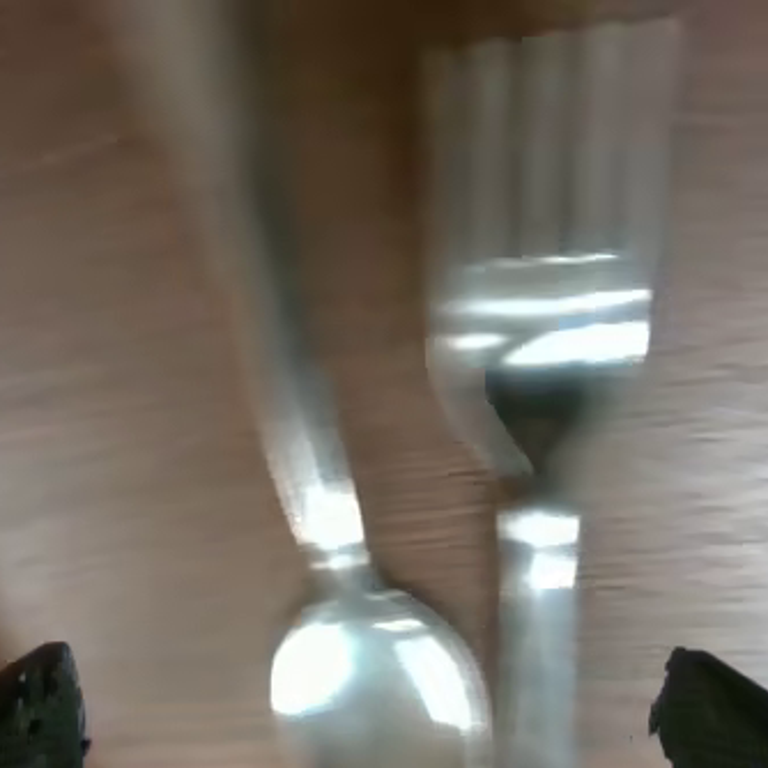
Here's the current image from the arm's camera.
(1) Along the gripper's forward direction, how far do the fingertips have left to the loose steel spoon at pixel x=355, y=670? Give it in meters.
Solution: 0.052 m
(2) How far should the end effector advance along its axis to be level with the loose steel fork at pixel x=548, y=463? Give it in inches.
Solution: 1.7 in
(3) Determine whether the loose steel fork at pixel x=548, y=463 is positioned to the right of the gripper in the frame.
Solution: yes
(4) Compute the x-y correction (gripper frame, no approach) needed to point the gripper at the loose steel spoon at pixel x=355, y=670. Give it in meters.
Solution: 0.003 m left, 0.047 m down
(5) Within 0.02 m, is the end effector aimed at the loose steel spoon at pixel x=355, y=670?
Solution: no
